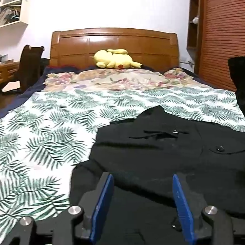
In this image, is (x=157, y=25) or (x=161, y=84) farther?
(x=157, y=25)

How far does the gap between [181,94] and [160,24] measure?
1379mm

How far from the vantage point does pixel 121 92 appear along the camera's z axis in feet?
3.17

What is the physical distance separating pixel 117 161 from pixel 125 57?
151.3cm

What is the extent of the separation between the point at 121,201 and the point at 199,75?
171.5 centimetres

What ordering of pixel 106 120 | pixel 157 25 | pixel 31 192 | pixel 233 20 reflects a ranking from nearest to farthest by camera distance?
pixel 31 192 < pixel 106 120 < pixel 233 20 < pixel 157 25

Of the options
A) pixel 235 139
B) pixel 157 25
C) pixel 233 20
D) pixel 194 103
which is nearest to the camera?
pixel 235 139

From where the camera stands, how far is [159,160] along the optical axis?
0.35m

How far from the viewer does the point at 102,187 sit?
0.10m

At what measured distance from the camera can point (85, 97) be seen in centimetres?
84.1

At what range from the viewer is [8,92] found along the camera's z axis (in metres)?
1.27

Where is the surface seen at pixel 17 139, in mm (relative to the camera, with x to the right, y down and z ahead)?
(-317, 45, 442)

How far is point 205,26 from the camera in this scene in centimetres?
141.2

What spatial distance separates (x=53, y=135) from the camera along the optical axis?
471 millimetres

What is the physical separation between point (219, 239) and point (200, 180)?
0.27m

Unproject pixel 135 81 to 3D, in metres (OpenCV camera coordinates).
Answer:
(0.095, -0.323, 1.332)

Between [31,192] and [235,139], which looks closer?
[31,192]

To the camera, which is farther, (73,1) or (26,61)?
(73,1)

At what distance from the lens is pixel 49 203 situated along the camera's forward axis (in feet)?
0.81

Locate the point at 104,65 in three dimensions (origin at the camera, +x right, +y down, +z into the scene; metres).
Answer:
(-0.183, -0.542, 1.564)

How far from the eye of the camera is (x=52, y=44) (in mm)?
1657

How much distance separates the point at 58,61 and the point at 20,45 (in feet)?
2.04

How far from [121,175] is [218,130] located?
1.160ft
